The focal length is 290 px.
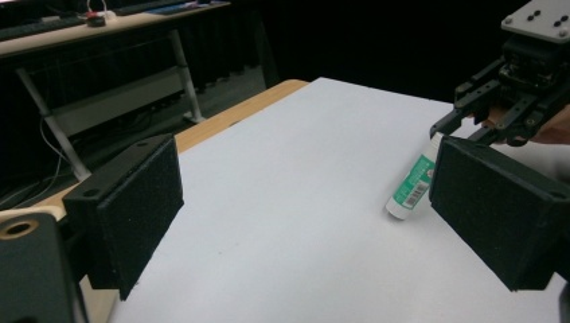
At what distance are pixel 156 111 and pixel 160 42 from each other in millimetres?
501

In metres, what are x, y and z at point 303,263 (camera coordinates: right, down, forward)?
(0.018, 0.101, 0.290)

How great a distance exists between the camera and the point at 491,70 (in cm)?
30.3

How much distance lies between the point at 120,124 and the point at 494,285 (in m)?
2.26

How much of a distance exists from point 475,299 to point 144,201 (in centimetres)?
27.9

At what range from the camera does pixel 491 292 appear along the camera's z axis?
0.25 m

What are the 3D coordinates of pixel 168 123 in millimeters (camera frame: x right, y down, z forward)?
(-812, -271, 2036)

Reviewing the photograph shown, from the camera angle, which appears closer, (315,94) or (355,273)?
(355,273)

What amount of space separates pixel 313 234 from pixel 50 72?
193.8 centimetres

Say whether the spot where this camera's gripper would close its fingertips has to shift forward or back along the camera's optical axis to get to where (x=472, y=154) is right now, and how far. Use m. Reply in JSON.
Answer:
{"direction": "back", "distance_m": 0.028}

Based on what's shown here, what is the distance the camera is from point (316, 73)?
1.44 meters

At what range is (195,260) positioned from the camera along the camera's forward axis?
0.999 ft

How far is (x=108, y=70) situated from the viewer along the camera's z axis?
1836 mm

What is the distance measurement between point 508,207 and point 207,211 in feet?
1.09

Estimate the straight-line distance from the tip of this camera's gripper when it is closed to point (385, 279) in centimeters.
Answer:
20.5

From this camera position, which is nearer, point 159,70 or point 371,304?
point 371,304

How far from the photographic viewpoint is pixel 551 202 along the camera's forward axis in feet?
0.20

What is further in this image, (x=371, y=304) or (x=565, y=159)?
(x=565, y=159)

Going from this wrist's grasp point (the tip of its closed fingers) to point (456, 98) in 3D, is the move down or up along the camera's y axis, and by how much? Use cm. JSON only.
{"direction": "up", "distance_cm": 7.1}

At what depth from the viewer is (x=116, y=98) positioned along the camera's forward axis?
160.4cm

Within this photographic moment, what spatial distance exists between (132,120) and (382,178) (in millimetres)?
2130

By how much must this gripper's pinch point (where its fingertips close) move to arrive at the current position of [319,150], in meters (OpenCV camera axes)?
(0.043, -0.020, 0.337)

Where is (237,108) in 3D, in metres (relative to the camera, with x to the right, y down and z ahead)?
(-0.104, -0.118, 0.641)

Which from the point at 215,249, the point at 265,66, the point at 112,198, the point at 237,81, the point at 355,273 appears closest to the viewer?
the point at 112,198

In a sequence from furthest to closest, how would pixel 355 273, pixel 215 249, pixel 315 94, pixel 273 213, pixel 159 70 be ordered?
pixel 159 70, pixel 315 94, pixel 273 213, pixel 215 249, pixel 355 273

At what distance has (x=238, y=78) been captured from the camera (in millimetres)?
2604

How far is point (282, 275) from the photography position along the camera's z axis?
0.28m
